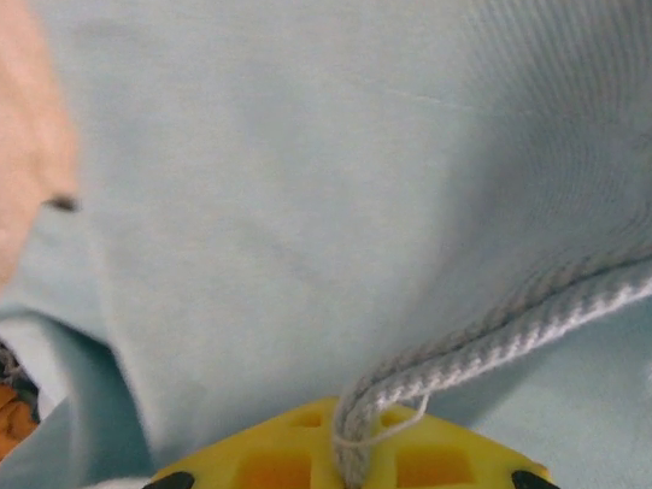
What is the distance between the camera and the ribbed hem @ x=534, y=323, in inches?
2.8 in
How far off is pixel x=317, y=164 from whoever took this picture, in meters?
0.126 m
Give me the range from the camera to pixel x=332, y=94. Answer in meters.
0.112 m
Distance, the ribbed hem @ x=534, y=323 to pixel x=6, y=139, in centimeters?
29.3 cm
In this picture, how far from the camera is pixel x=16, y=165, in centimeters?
27.8 cm
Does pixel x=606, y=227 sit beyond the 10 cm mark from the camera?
No
